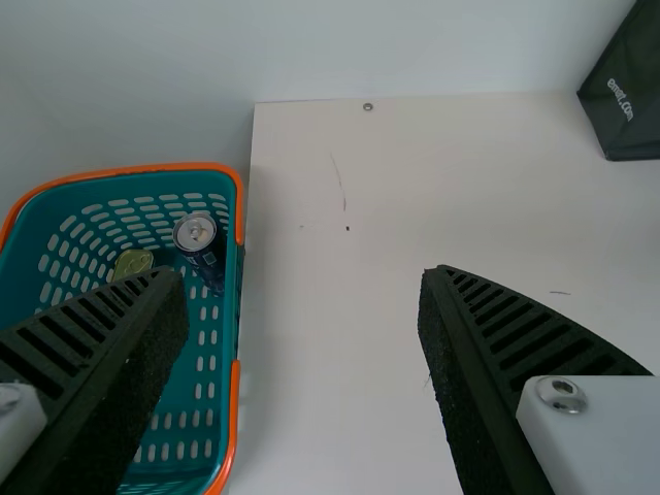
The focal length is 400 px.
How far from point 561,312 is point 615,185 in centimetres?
20.4

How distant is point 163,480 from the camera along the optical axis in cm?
42.2

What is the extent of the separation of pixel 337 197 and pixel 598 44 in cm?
41.2

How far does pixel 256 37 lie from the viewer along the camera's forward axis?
0.51 meters

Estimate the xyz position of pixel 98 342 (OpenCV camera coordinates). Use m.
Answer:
(-0.049, 0.021, 0.084)

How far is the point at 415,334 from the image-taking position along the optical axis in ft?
1.44

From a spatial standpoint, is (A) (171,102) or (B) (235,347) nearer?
(B) (235,347)

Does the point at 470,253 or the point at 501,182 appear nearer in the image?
the point at 470,253

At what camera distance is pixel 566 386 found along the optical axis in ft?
0.22

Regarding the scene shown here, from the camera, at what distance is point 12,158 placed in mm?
543

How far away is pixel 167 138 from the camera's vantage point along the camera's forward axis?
2.153ft

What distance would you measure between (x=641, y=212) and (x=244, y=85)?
1.810ft

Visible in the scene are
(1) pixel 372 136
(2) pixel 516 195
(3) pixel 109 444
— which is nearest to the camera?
(3) pixel 109 444

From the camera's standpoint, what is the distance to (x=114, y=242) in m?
0.59

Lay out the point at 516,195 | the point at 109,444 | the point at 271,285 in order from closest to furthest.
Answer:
the point at 109,444
the point at 271,285
the point at 516,195

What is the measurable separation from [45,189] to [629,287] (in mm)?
698

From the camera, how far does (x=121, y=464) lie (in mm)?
81

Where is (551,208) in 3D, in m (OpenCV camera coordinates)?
(0.280, -0.041, 0.507)

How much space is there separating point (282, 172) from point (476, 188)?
25.8 centimetres

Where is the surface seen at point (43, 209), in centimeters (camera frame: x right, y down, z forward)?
(-34.5, -3.8, 48.0)

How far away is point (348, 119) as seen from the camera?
58.3 cm

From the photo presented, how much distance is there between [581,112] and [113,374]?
677 mm
